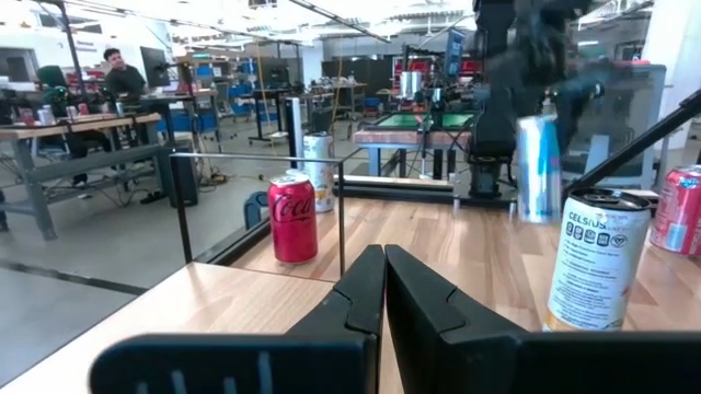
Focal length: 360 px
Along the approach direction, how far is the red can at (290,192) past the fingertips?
~36.0 centimetres
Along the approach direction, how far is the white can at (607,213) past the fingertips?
~14.7 centimetres
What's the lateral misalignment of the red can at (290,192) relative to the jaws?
9.6 centimetres to the left
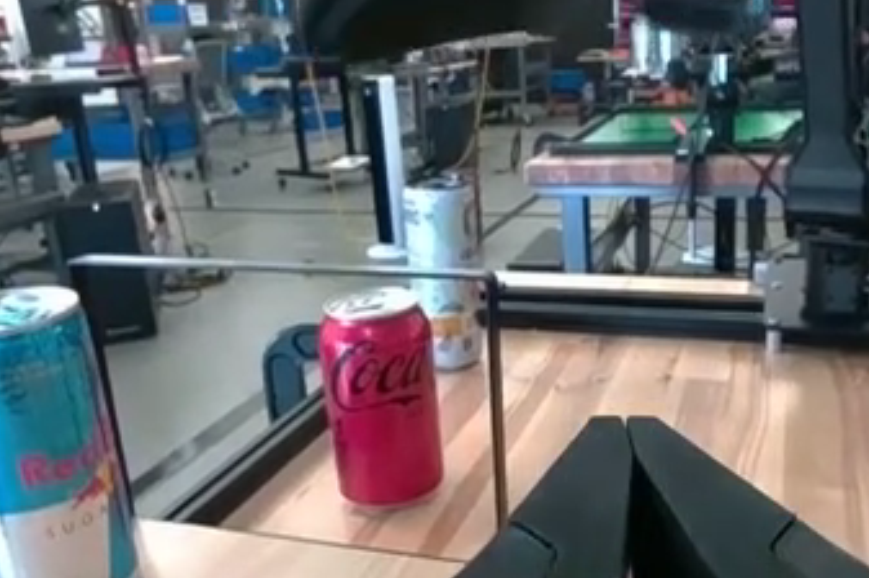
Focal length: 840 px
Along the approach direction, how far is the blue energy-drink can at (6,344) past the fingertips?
~17.0 centimetres
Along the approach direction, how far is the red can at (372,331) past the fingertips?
~33.9 centimetres
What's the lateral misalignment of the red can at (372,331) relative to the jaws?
11.2 centimetres to the left
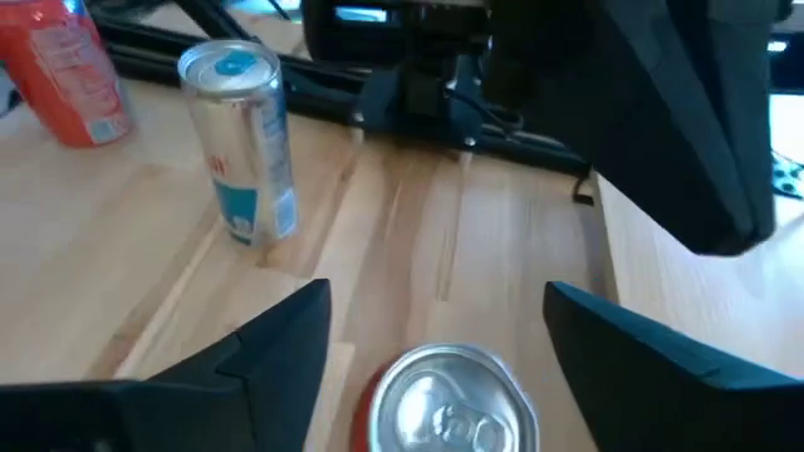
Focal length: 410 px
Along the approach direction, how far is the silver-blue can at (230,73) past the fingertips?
~13.4 centimetres
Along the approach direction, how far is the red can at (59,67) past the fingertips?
~21.4 centimetres
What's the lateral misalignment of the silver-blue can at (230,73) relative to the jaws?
10.6 centimetres to the left
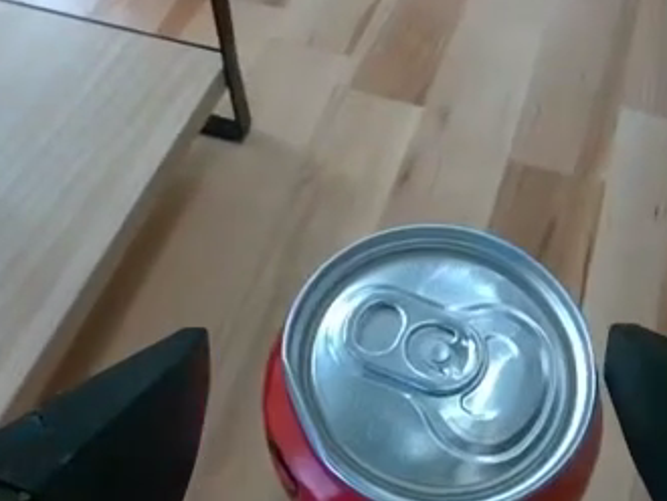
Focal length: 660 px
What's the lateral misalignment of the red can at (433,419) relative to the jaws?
0.4 centimetres to the right
